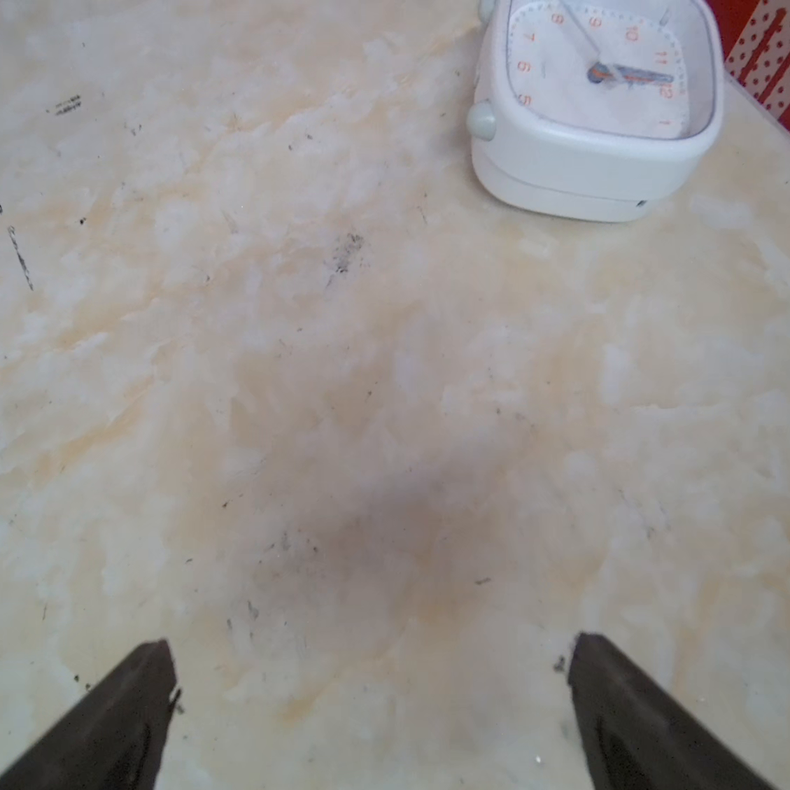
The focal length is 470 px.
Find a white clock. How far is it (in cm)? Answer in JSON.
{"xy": [596, 115], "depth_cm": 17.2}
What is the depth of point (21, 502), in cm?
19.5
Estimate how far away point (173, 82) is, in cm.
26.7
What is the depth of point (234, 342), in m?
0.209
